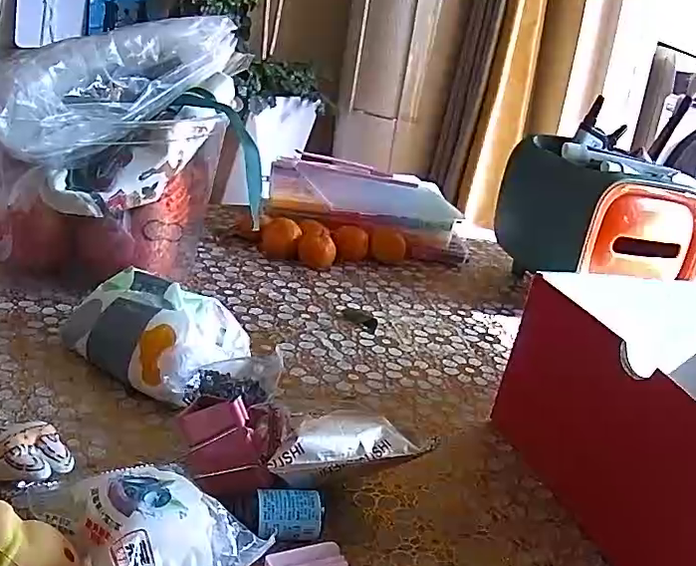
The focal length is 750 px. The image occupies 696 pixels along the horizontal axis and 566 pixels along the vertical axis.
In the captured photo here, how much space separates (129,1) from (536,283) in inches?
71.71

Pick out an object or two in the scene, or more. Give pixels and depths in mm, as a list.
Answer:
- white snack packet [152, 526]: 275 mm
- crumpled foil wrapper [351, 446]: 369 mm

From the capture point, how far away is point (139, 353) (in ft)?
1.45

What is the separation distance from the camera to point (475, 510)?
40.8 centimetres

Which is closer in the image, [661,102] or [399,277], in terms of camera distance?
[399,277]

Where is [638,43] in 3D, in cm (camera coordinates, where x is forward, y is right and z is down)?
(179.3, 76.5, -65.1)

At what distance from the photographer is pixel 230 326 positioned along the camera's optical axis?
49.0cm

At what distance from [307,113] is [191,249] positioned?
4.637 ft

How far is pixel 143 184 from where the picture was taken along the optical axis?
556 mm

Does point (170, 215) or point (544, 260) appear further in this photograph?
point (544, 260)

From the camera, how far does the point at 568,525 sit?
41.0 cm

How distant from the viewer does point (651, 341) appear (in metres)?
0.53

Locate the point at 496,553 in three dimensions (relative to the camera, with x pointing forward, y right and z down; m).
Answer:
(0.376, 0.082, 0.141)

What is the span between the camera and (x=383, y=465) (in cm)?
38.3

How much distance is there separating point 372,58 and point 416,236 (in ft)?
4.34

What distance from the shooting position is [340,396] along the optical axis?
49.5cm

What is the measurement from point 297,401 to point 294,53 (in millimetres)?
1724

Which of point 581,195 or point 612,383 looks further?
point 581,195
